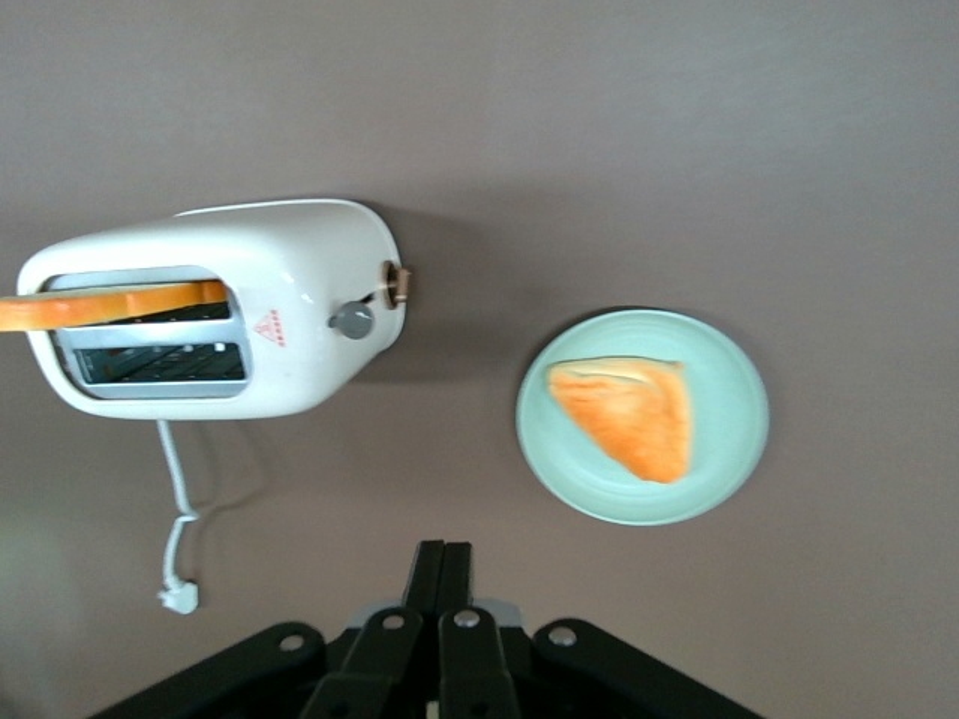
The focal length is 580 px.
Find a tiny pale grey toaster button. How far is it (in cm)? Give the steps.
Location: (352, 318)
Edge pixels: (344, 334), (364, 302)
Span in pixels = √((364 − 344)² + (334 − 302)²) = 38 px
True span ≈ 2.3 cm
Distance from the camera = focal length × true span / span in pixels = 580 × 2.3 / 38 = 35.1 cm
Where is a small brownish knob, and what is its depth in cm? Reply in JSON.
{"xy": [397, 283], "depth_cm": 45.8}
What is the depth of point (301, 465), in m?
0.588
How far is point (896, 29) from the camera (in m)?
0.379
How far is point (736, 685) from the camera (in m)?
0.586
